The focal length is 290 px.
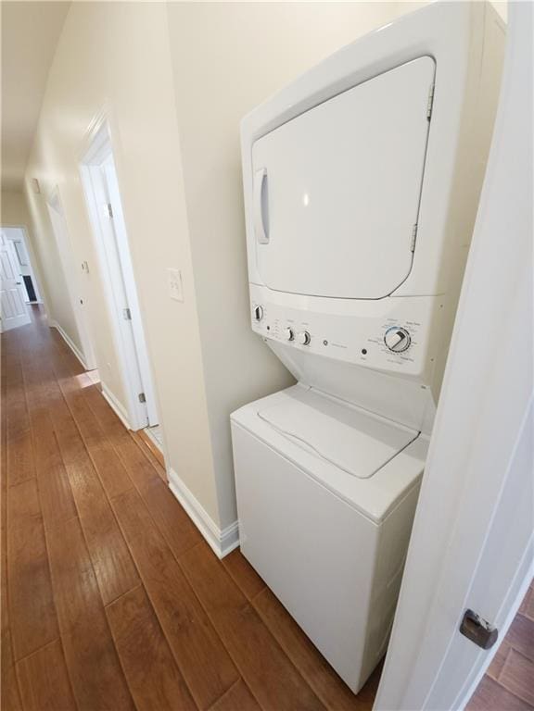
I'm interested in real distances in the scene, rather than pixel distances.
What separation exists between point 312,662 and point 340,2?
253 centimetres

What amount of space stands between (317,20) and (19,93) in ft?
8.96

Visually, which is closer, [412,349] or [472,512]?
[472,512]

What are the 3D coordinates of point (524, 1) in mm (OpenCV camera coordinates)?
(233, -321, 265)

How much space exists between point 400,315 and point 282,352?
1.88ft

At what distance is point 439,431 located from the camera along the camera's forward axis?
0.41m

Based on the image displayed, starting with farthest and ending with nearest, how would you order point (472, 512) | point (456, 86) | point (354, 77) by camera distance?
point (354, 77), point (456, 86), point (472, 512)

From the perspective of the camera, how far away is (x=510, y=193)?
293 mm

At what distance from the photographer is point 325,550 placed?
86cm

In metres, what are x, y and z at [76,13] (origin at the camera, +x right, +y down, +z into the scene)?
(-0.94, -1.69, 1.44)

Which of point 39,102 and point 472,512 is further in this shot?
point 39,102

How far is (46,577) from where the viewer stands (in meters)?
1.38

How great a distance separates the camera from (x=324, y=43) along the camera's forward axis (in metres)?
1.18

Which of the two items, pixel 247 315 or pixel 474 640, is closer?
pixel 474 640

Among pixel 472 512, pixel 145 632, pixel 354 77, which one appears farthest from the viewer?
pixel 145 632

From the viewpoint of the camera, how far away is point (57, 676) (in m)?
1.04

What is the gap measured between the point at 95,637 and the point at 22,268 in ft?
39.2

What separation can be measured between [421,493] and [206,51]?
132cm

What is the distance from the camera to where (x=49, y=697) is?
99 cm

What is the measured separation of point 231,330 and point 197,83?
80cm

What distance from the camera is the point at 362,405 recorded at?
107cm

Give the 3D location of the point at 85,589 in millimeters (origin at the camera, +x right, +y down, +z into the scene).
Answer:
(-816, 1054, 1315)

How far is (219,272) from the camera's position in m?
1.09
